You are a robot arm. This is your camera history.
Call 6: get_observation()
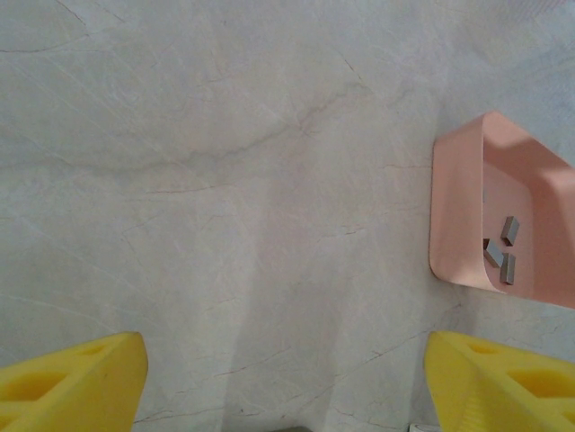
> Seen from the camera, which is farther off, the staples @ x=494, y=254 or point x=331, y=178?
The staples @ x=494, y=254.
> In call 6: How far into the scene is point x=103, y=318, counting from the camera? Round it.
14 centimetres.
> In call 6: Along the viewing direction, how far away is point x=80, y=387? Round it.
6 centimetres.
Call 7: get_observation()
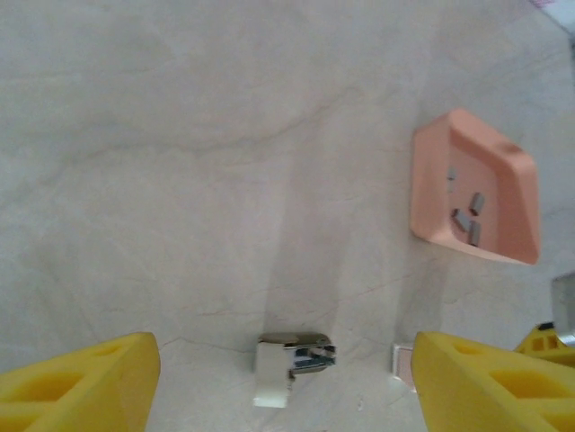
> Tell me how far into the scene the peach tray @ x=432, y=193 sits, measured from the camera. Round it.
32 centimetres.
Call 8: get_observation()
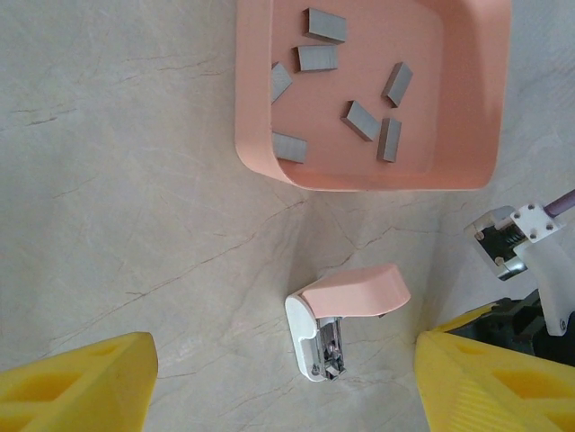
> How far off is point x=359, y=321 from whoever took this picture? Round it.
24 centimetres.
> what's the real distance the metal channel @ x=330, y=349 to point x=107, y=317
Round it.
12 centimetres.
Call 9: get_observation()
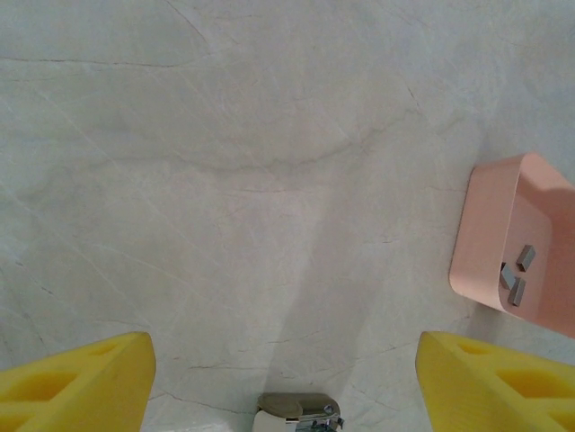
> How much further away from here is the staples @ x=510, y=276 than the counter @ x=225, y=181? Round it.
14 centimetres.
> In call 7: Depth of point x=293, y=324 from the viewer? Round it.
26 centimetres.
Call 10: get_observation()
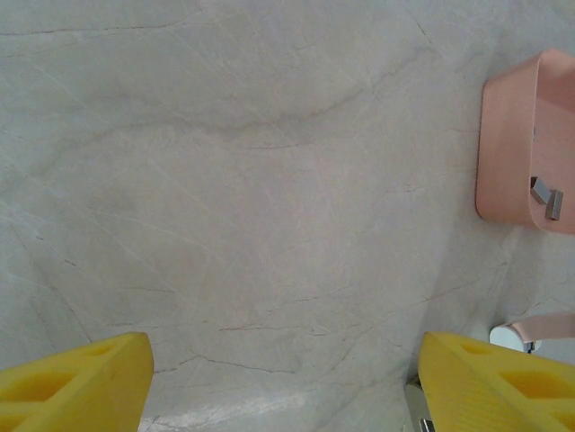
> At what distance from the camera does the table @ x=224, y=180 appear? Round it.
19 centimetres.
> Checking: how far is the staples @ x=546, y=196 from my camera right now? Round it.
31 centimetres.
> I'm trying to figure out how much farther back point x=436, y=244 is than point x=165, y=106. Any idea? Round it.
9 centimetres.
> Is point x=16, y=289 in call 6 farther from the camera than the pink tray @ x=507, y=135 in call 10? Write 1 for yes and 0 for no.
0
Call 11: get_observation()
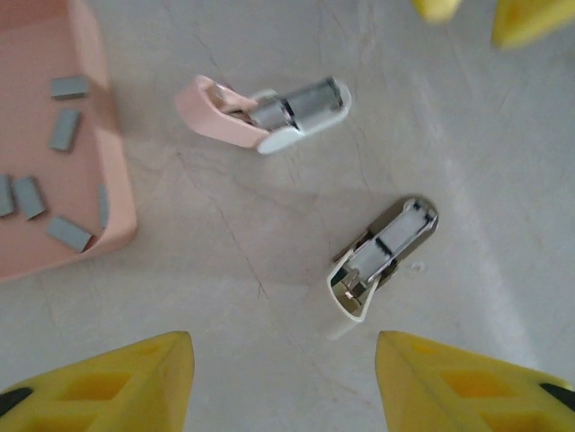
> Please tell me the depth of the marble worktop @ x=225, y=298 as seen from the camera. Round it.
21 centimetres.
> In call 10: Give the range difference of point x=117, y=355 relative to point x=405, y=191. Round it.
-17 centimetres.
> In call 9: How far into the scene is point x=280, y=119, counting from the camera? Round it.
21 centimetres.
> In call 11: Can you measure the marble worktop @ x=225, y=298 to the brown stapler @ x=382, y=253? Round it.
9 centimetres.
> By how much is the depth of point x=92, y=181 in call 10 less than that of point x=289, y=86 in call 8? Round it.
3 centimetres.
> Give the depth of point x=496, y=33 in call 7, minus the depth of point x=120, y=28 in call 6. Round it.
34 centimetres.
